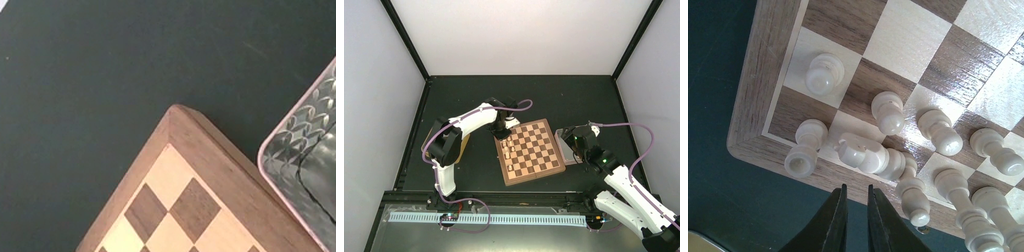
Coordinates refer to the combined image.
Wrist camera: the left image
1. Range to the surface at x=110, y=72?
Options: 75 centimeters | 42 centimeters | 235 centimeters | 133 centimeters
42 centimeters
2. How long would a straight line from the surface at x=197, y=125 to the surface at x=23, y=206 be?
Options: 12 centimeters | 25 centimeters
25 centimeters
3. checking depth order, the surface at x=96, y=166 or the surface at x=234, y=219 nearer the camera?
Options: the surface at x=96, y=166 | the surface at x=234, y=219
the surface at x=234, y=219
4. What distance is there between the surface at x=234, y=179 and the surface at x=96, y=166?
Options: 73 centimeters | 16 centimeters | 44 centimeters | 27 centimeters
16 centimeters
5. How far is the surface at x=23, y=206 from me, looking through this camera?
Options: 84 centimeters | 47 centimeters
47 centimeters
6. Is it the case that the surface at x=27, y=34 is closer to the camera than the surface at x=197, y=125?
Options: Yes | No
No
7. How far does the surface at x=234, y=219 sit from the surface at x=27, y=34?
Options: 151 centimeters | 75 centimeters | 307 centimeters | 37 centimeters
37 centimeters
